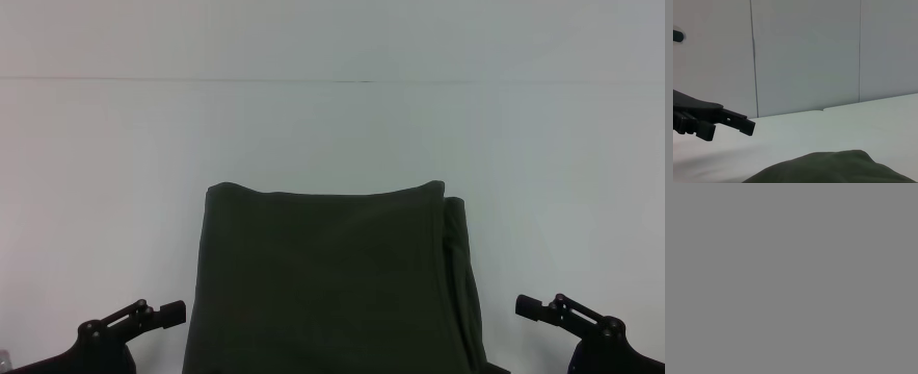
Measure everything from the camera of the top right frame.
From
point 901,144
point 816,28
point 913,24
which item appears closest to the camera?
point 901,144

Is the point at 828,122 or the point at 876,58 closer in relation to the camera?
the point at 828,122

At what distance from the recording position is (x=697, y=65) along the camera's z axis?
0.814 m

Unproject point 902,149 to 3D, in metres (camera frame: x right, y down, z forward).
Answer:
(0.210, 0.115, 0.582)

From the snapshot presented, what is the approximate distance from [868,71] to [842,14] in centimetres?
23.3

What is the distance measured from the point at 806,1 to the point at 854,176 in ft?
2.032

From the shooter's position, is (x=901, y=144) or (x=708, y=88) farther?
(x=708, y=88)

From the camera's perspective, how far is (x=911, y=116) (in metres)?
0.840

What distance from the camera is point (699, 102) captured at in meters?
0.513

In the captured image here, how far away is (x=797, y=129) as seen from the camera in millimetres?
762

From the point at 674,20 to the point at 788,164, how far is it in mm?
490

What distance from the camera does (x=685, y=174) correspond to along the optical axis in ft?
1.709

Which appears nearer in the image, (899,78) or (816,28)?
(816,28)

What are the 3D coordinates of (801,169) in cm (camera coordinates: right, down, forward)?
(1.0, 12.7, 48.6)

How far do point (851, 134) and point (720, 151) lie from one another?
29.6 centimetres

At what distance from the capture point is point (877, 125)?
0.773 metres

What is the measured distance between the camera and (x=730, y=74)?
0.857 metres

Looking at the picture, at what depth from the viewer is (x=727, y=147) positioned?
0.645 meters

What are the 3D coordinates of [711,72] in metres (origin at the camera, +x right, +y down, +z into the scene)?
(-0.228, -0.050, 0.833)

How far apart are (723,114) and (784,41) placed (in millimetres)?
442

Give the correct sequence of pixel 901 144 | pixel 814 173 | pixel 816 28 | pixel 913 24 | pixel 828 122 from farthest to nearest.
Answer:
pixel 913 24, pixel 816 28, pixel 828 122, pixel 901 144, pixel 814 173

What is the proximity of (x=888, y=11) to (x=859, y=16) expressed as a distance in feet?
0.427

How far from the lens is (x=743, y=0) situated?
0.842 m
